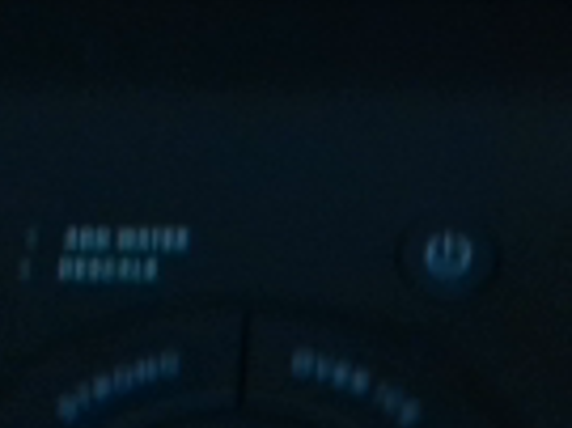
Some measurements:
Q1. What's the camera's distance to the surface at <40, 48>? Round it.
A1. 17cm

Q2. Let me know the depth of the surface at <353, 31>. Round it.
A2. 17cm

Q3. So how far away from us is the surface at <277, 23> in this picture? Round it.
A3. 17cm

Q4. how far away is the surface at <523, 44> from the camera in this shot
Round it.
A4. 17cm

